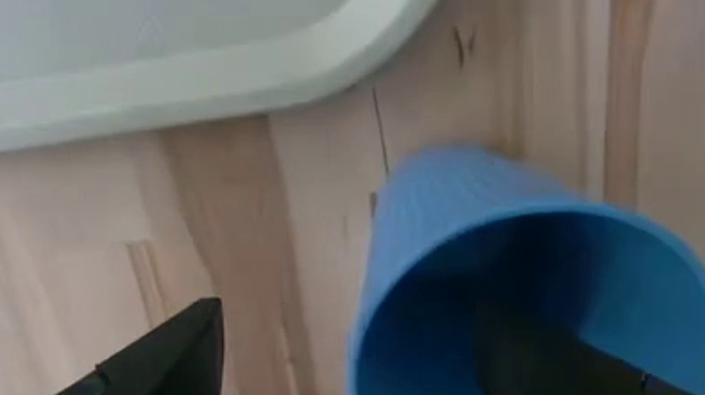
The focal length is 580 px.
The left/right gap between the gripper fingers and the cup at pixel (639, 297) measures 72 mm to the right.
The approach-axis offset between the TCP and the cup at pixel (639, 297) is 34 mm.
